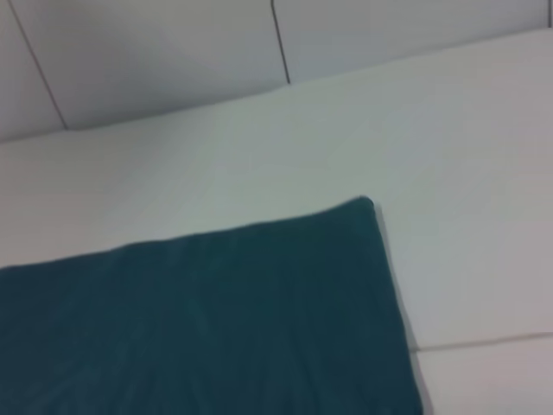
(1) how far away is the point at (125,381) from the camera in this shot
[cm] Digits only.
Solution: 34.0
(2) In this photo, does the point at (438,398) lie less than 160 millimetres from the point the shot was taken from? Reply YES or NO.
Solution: NO.
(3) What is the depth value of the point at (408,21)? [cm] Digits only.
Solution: 76.2
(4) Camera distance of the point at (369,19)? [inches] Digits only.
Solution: 30.0
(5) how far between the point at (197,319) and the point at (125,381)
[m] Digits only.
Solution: 0.063
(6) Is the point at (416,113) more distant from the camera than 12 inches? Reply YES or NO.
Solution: YES.
